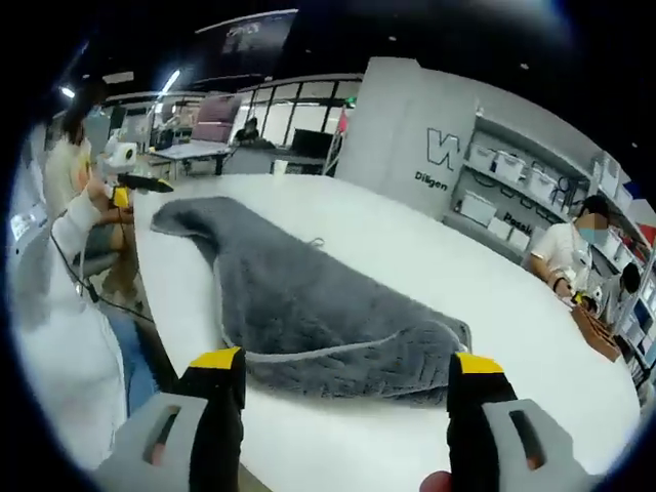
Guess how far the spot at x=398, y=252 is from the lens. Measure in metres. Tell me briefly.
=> I'd say 0.56 metres.
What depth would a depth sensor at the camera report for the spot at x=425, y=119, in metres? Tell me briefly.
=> Around 2.30 metres.
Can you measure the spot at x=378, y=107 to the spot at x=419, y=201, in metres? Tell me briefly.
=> Just about 1.48 metres.
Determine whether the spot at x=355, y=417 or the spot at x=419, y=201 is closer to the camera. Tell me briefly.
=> The closer one is the spot at x=355, y=417.
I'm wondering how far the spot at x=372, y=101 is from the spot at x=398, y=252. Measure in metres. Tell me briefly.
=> Close to 2.95 metres.
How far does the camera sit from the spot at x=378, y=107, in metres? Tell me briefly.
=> Depth: 2.51 metres.
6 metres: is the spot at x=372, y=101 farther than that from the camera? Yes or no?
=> no
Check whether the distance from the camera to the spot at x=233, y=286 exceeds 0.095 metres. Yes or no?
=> yes
